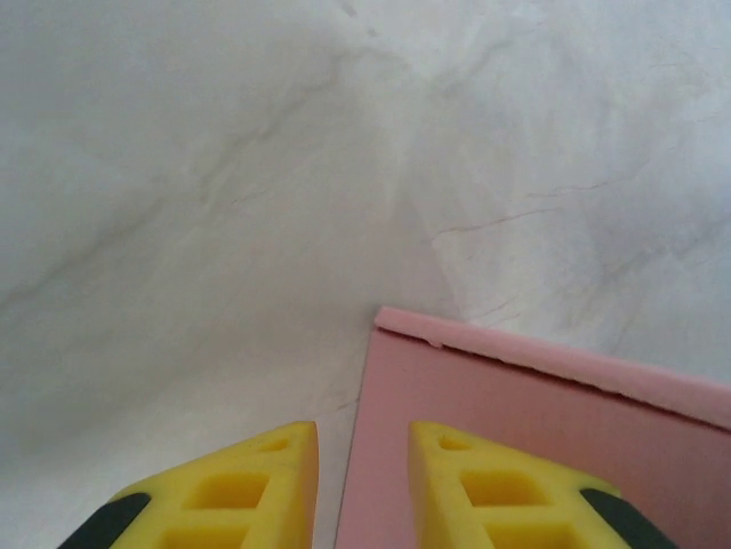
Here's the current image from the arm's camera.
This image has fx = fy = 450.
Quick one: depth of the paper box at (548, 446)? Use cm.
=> Close to 8.0 centimeters.
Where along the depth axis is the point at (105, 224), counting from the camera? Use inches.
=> The point at (105, 224) sits about 3.9 inches away.
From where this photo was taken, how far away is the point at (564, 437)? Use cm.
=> About 7.9 centimeters.
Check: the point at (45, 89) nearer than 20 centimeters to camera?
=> Yes.
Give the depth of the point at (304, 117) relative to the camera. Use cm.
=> Maybe 12.2 centimeters.
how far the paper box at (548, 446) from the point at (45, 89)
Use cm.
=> roughly 12.2 centimeters
